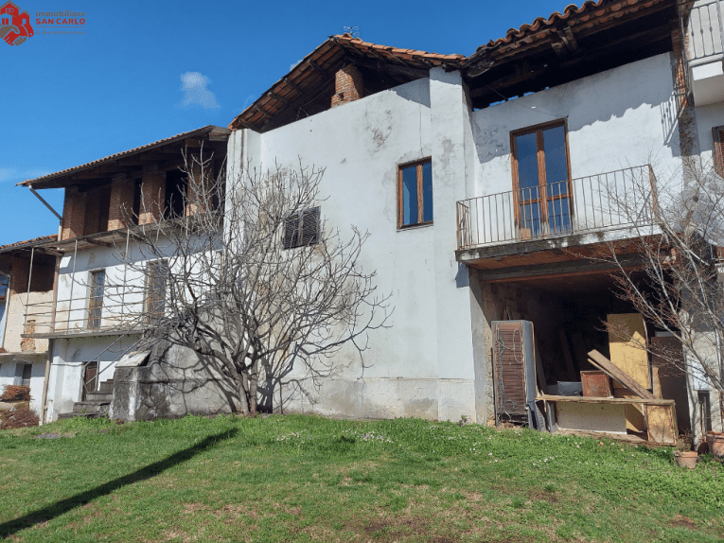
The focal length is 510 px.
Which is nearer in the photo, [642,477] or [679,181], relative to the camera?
[642,477]

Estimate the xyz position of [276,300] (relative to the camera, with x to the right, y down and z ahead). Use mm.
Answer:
(-1980, 669, 11989)

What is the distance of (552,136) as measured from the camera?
10358 mm

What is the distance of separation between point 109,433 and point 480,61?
10393 mm

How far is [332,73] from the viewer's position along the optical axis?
14.0 metres

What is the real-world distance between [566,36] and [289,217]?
7.00 meters

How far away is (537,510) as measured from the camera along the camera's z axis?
5302 millimetres

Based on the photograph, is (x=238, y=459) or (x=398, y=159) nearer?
(x=238, y=459)

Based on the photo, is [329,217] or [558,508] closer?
[558,508]

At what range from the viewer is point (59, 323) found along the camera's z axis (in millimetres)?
17843

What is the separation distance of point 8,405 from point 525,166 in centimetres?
1901

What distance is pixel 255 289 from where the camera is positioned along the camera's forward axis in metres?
11.4

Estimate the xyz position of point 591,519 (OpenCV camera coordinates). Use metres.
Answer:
(2.28, 2.46, 5.09)

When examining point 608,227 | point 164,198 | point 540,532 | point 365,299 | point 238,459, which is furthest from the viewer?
point 164,198

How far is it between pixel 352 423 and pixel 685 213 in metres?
6.94

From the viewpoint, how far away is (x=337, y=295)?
1192 cm

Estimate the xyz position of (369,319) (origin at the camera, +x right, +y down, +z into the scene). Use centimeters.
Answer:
(17, 106, 1147)

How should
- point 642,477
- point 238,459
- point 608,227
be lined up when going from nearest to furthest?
point 642,477
point 238,459
point 608,227

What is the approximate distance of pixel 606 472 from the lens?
21.5ft

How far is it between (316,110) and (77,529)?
12456mm

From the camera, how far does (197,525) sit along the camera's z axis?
5020 mm

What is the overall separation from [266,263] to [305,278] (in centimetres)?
130

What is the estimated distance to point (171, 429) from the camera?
9.80 m
